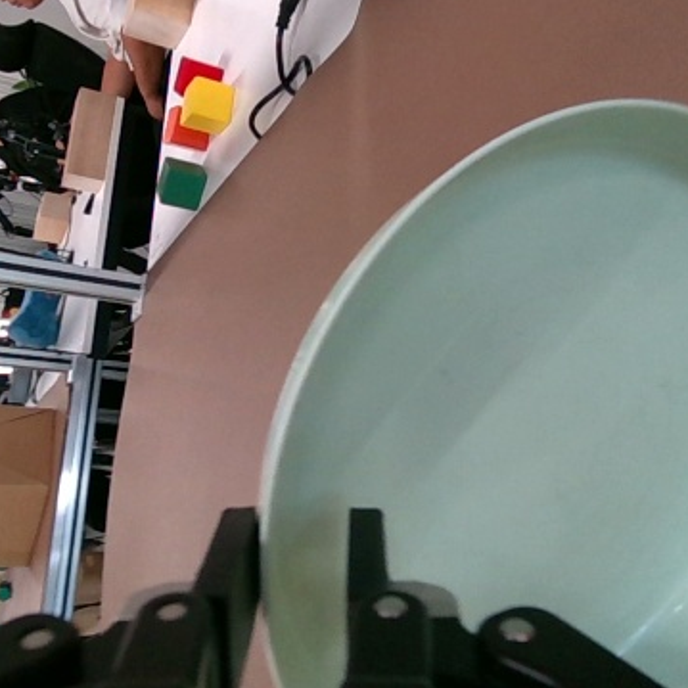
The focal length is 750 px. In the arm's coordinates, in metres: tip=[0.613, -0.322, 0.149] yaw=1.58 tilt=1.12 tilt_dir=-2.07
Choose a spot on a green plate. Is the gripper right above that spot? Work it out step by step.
Green plate: pixel (573, 366)
Where the gripper would land: (452, 547)
Gap right in the image ≈ 0.027 m
Gap up in the image ≈ 0.042 m
Image right, in the arm's axes = (cos(yaw), sin(yaw)) = (cos(1.58), sin(1.58)) = (-0.009, 1.000)
Image up, in the arm's axes = (-sin(yaw), cos(yaw)) = (-1.000, -0.009)
Move = gap right × image right + gap up × image up = 0.027 × (-0.009, 1.000) + 0.042 × (-1.000, -0.009) = (-0.042, 0.027) m
Goal = tip + move = (0.613, -0.322) + (-0.042, 0.027) = (0.571, -0.295) m
Distance to move = √((-0.042)² + 0.027²) = 0.050 m
Lined up (within 0.02 m)? 0.050 ≥ 0.02, so no
